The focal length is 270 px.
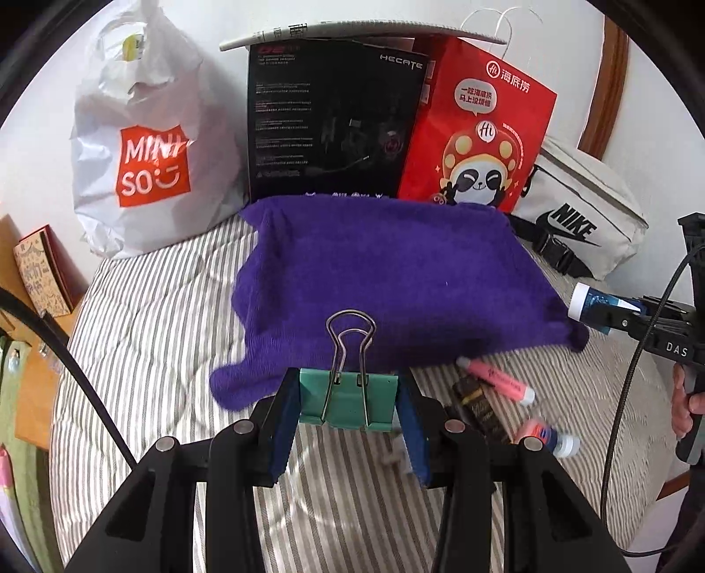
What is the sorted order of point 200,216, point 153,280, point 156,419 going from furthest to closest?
point 200,216, point 153,280, point 156,419

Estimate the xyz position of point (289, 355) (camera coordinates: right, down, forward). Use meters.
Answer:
(-0.039, 0.033, 0.174)

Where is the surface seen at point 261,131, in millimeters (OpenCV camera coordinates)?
(-101, -203, 257)

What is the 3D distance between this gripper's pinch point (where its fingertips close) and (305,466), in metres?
0.085

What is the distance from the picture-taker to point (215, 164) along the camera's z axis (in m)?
0.241

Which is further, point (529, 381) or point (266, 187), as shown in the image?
point (266, 187)

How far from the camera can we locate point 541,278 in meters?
0.278

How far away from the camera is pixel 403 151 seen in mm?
317

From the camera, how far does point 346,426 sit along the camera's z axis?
0.357ft

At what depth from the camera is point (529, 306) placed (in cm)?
28.2

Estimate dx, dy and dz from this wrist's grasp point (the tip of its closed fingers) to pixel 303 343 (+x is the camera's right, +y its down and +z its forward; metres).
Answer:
(-0.030, -0.010, 0.048)

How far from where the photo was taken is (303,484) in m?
0.151

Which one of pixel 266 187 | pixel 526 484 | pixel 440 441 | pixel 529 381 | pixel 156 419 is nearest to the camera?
pixel 526 484

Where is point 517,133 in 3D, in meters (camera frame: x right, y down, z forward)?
(0.256, -0.262, 0.288)

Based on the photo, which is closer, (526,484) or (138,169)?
(526,484)

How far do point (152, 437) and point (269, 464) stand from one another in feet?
0.547

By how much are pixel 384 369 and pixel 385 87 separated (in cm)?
31.2

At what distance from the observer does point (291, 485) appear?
0.150 m

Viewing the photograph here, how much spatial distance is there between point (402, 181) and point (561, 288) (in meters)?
0.300

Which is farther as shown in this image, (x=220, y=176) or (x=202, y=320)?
(x=220, y=176)

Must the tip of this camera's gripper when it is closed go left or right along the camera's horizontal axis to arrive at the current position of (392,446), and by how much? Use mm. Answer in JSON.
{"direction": "right", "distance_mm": 33}

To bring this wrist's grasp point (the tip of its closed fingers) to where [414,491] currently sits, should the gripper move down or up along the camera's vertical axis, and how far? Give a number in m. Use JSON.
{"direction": "down", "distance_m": 0.096}

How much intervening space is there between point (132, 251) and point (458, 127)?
0.453 metres

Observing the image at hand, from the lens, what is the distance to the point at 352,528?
13.4 centimetres

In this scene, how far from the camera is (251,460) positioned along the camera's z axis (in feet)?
0.206

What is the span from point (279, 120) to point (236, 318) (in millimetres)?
227

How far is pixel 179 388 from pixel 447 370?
0.740 feet
